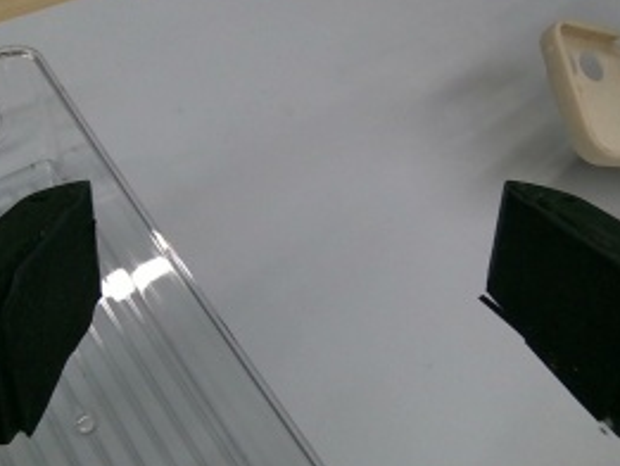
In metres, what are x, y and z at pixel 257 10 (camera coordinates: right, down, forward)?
(-0.036, -0.152, 0.346)

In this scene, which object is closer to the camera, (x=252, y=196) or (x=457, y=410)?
(x=457, y=410)

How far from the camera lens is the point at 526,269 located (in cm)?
9.5

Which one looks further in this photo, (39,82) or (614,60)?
(614,60)

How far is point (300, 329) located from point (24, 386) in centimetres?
18.2

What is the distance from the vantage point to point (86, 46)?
29.4cm

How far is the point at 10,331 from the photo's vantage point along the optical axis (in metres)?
0.07

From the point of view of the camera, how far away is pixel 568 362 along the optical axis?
87mm

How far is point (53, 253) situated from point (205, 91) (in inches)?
9.50

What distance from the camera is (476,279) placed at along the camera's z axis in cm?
28.7

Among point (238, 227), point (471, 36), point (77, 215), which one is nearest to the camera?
point (77, 215)

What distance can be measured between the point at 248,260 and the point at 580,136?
184 millimetres

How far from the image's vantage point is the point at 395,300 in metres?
0.27

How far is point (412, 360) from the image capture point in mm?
254

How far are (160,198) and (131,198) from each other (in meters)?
0.08

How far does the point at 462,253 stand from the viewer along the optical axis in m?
0.29

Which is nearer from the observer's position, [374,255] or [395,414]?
[395,414]

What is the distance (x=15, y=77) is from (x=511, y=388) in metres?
0.27

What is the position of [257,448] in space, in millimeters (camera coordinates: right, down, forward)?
(-22, 89, 217)

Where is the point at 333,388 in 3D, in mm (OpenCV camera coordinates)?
(10, 70, 238)

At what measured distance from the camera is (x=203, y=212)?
0.859 ft

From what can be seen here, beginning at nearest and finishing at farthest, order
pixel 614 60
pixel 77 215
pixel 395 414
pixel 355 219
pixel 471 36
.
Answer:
1. pixel 77 215
2. pixel 395 414
3. pixel 355 219
4. pixel 614 60
5. pixel 471 36

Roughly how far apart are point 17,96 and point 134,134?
2.77 inches
